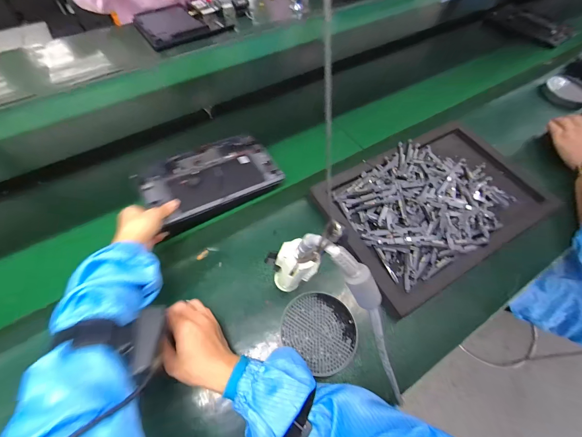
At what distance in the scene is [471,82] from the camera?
707 mm

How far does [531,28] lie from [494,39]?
0.142 meters

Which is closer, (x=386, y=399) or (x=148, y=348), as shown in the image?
(x=148, y=348)

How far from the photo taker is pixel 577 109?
24.84 inches

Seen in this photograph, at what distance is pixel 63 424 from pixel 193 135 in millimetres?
597

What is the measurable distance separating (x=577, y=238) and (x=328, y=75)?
0.718 metres

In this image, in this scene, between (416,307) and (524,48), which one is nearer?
(416,307)

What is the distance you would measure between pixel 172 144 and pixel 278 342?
543 millimetres

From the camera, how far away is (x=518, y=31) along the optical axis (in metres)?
0.864

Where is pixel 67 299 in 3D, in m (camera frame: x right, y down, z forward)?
(-0.256, 0.093, 0.300)

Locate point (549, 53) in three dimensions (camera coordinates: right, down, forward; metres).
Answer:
(0.798, -0.506, 0.807)

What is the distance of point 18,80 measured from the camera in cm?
96.1

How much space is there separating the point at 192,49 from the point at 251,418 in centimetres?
103.9

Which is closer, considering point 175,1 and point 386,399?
point 386,399

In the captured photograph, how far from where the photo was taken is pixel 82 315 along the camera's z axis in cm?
28.6

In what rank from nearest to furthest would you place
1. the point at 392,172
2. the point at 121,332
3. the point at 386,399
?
the point at 121,332
the point at 386,399
the point at 392,172

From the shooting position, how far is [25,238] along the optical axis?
0.623 metres

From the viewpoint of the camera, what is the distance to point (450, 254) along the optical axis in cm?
44.8

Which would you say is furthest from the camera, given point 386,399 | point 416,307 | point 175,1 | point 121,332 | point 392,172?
point 175,1

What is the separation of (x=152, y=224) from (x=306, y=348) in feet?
0.983

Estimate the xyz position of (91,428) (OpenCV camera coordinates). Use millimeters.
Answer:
(-174, 184, 229)

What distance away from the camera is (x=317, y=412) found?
0.302 metres

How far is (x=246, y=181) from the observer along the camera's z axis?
1.750 feet
